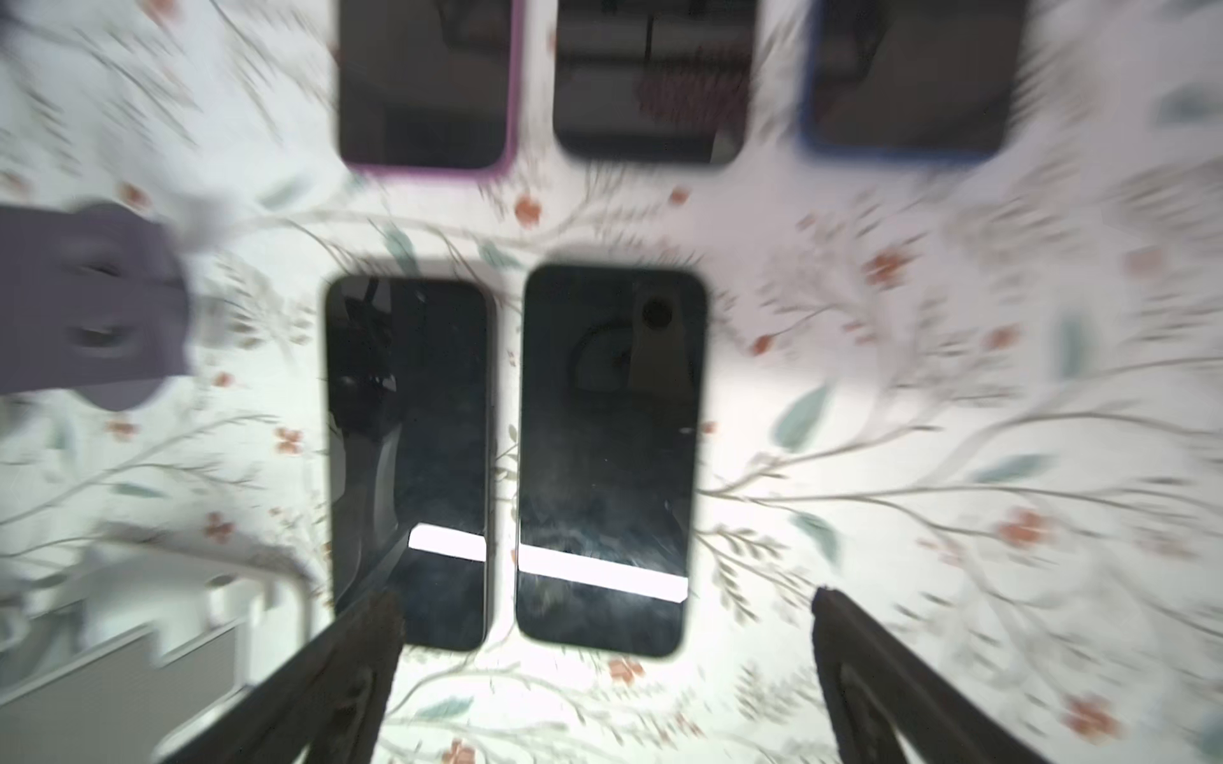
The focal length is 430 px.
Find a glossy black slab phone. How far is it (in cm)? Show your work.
Pixel: (656, 59)
Opposite edges: (556, 76), (750, 82)
Span in pixels = sqrt((750 - 556)^2 + (82 - 76)^2) = 194 px
Actual span: about 7.0 cm
Distance from the camera = focal length * actual span / span in pixels = 430 * 7.0 / 194 = 15.5 cm
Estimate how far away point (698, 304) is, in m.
0.156
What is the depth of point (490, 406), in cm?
17.0
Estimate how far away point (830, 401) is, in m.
0.164
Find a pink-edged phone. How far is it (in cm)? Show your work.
Pixel: (427, 54)
Opposite edges: (339, 87), (517, 88)
Span in pixels = sqrt((517 - 339)^2 + (88 - 87)^2) = 178 px
Actual span: about 7.0 cm
Distance from the camera = focal length * actual span / span in pixels = 430 * 7.0 / 178 = 16.9 cm
